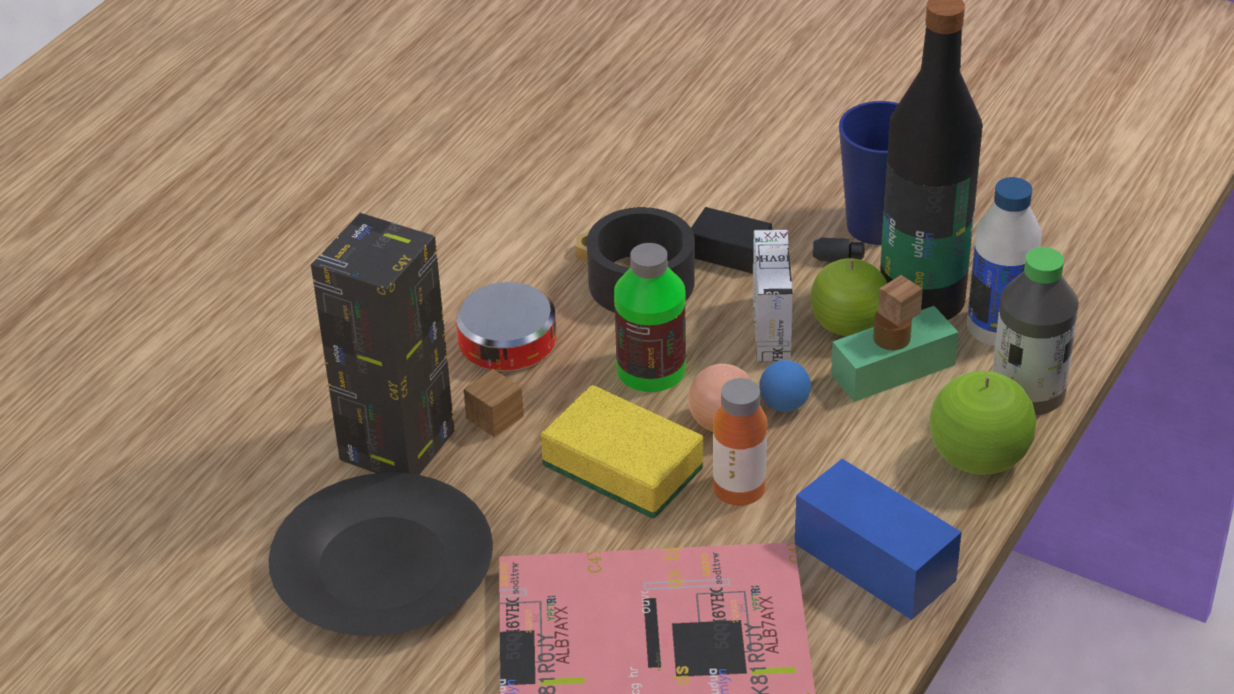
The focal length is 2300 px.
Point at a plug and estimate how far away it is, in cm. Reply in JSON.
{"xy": [837, 249], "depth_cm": 203.6}
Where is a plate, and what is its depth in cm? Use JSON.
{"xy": [380, 554], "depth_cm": 179.1}
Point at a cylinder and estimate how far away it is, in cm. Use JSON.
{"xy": [891, 333], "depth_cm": 189.1}
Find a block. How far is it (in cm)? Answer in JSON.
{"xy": [900, 300], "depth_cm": 187.4}
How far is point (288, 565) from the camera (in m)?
1.77
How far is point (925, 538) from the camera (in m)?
1.72
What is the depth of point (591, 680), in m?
1.68
